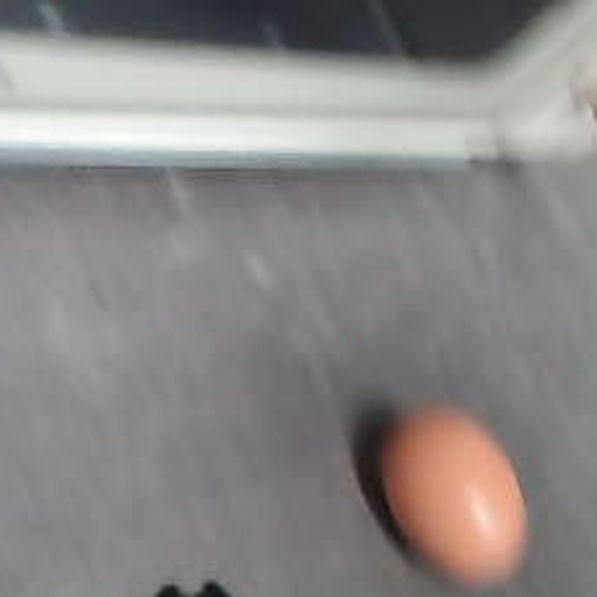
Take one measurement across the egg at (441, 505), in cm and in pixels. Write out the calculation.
True size ≈ 4.3 cm
Edges: (398, 527), (511, 470)
Apparent size = √((511 - 398)² + (527 - 470)²) = 127 px
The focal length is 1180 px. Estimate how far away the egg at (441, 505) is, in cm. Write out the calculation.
Distance from the camera = focal length × true size / apparent size = 1180 × 4.3 / 127 = 40.0 cm
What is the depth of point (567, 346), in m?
0.510
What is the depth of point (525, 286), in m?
0.518
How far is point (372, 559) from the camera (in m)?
0.399
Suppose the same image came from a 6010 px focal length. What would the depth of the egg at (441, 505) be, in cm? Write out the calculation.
Distance from the camera = focal length × true size / apparent size = 6010 × 4.3 / 127 = 203.5 cm
